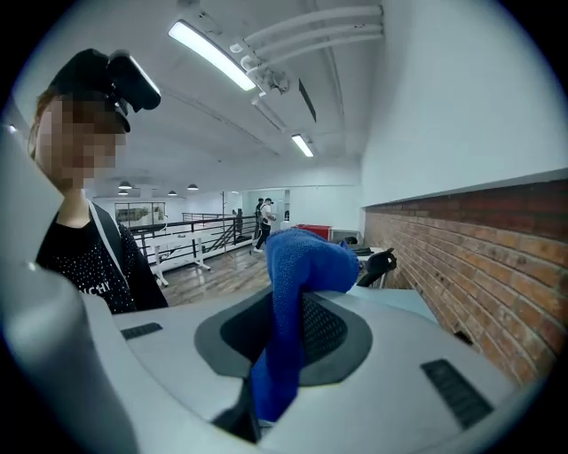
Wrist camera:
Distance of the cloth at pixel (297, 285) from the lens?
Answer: approx. 9.2 cm
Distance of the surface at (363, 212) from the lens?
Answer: approx. 375.6 cm
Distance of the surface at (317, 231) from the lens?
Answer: approx. 404.1 cm
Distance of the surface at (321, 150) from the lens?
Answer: approx. 383.4 cm
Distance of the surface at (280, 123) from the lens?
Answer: approx. 211.3 cm
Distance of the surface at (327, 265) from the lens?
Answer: approx. 10.2 cm
